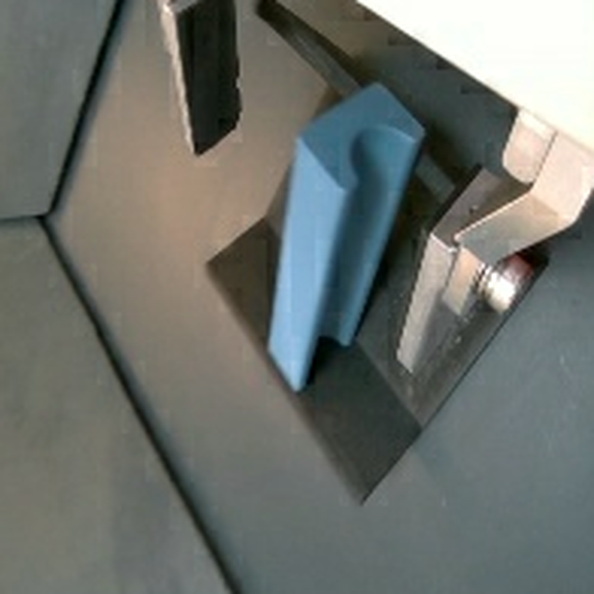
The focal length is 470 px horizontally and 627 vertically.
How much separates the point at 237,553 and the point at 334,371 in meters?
0.129

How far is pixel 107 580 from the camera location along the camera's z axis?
0.949 feet

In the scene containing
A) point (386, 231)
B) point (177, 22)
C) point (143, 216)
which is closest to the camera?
point (177, 22)

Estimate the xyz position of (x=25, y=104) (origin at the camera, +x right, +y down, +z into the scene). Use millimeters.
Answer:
(-202, -108, 346)

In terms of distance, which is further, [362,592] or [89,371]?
[89,371]

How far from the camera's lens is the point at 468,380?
0.217 metres

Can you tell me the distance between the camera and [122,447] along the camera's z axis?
0.321 m

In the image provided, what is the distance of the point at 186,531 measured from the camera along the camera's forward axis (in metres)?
0.300

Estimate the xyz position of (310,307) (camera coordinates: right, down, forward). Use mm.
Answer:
(5, 3, 180)

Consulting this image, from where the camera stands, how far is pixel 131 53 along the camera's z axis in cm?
32.7

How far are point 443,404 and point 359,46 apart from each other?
5.41 inches

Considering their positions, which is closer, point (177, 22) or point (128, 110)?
point (177, 22)

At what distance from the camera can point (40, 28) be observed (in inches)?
12.84

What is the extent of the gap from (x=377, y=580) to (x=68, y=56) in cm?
33.0

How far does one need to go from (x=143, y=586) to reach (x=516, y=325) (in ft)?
0.797

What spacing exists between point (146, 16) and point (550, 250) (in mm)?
269

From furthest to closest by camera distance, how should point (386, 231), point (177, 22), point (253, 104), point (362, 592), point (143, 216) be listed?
point (143, 216)
point (253, 104)
point (362, 592)
point (386, 231)
point (177, 22)

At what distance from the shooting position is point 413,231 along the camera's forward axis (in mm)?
219

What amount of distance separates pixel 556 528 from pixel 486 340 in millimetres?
66

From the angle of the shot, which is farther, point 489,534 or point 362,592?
point 362,592

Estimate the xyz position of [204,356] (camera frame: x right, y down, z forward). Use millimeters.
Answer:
(-60, 29, 304)

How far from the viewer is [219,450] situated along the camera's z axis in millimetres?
300

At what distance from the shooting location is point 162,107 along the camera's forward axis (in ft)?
1.027
